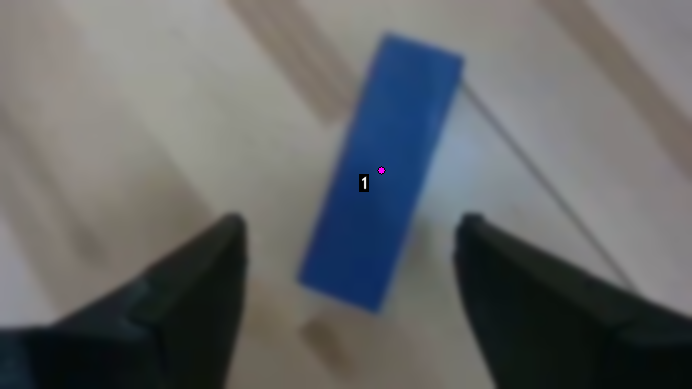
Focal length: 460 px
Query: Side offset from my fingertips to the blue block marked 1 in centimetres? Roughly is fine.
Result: That's 1 cm right.
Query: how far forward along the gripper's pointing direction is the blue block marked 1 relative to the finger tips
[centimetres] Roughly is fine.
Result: Something like 4 cm.
